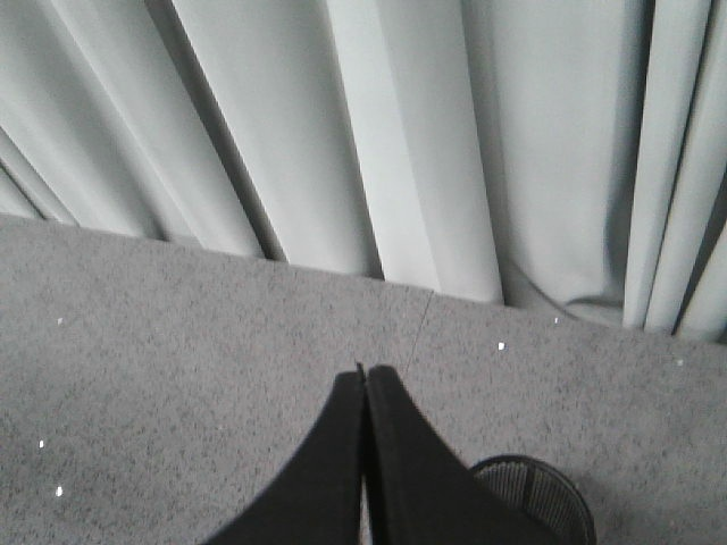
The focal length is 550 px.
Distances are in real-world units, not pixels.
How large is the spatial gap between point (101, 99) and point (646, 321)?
1.984 feet

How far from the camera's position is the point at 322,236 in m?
0.605

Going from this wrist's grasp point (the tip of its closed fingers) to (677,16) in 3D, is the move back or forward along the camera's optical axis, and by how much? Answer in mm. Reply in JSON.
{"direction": "forward", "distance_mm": 206}

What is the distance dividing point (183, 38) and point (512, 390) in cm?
42.9

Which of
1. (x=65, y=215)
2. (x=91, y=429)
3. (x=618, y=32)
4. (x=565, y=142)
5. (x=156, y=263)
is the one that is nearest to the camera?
(x=618, y=32)

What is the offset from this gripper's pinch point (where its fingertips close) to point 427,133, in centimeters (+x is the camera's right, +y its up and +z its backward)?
(4.6, 13.2, -31.9)

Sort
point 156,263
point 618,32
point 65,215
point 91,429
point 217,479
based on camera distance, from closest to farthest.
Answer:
1. point 618,32
2. point 217,479
3. point 91,429
4. point 156,263
5. point 65,215

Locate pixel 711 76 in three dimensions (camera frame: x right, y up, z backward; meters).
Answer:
(0.212, 0.114, -0.346)

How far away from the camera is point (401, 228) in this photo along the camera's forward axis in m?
0.543

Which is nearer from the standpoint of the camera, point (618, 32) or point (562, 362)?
point (618, 32)

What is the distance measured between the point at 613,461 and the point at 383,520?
1.446 ft

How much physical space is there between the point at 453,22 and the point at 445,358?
0.298 m

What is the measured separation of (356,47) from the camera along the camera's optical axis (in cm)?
40.7

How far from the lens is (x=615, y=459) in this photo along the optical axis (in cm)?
44.9

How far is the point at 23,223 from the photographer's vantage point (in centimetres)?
76.4

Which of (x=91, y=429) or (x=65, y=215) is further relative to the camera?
(x=65, y=215)

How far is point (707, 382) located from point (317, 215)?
38.7 centimetres

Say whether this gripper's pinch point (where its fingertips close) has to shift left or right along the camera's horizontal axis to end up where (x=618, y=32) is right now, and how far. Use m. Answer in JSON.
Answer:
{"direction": "right", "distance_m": 0.161}

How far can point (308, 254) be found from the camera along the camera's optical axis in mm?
634

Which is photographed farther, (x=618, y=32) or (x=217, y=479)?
(x=217, y=479)

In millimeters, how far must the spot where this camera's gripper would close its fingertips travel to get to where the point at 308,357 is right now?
447

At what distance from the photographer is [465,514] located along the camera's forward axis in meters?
0.065

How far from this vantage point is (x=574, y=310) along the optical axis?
1.797 ft

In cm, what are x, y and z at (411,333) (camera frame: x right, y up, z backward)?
(4.4, -7.3, -55.6)

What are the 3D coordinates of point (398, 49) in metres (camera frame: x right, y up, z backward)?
(0.021, 0.146, -0.387)

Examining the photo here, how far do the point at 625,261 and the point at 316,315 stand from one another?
1.007 feet

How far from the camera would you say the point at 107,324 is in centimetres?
62.3
